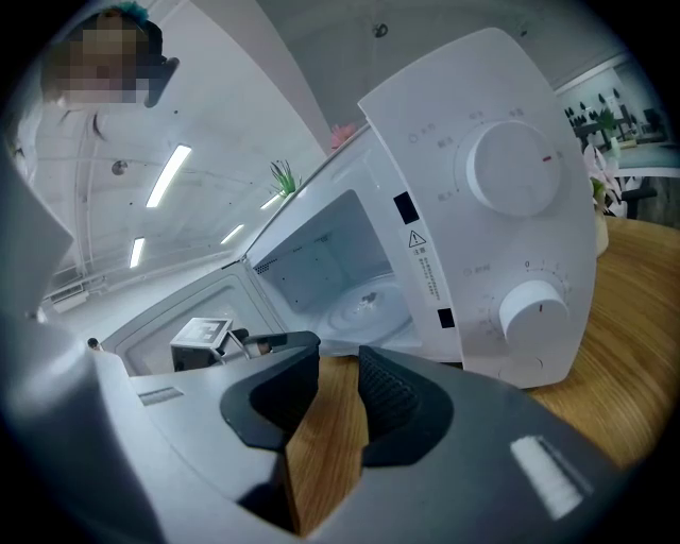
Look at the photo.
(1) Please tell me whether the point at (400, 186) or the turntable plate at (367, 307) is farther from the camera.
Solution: turntable plate at (367, 307)
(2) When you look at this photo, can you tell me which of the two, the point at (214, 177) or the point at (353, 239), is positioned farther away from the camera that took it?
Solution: point at (214, 177)
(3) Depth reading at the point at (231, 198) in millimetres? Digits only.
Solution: 3575
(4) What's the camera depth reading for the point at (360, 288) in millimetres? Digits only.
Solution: 423
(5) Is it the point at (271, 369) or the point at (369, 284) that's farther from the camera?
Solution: point at (369, 284)
